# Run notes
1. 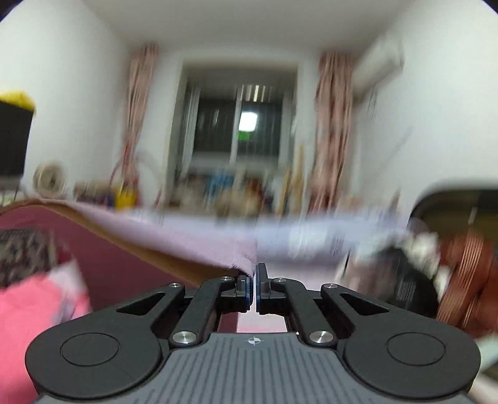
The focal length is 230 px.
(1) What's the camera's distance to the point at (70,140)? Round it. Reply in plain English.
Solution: Depth: 1.6 metres.
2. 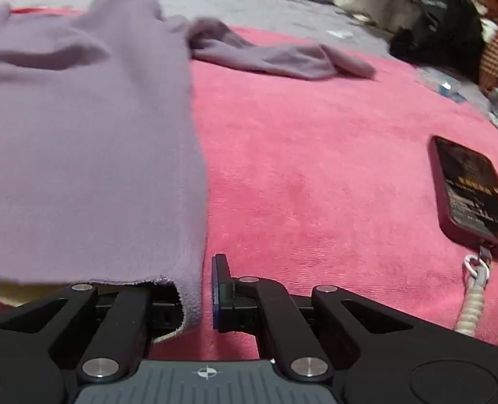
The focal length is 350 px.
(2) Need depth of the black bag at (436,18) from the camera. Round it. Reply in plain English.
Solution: Looks like 0.5 metres.
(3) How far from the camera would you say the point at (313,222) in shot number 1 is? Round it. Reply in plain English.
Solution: The point at (313,222) in shot number 1 sits about 1.3 metres away.
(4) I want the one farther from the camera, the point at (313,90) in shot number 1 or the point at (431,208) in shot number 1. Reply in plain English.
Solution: The point at (313,90) in shot number 1, I'd say.
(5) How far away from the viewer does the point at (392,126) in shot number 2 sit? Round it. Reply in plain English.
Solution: Around 0.4 metres.
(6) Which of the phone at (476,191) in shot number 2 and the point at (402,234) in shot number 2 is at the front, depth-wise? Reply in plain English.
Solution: The point at (402,234) in shot number 2, it seems.
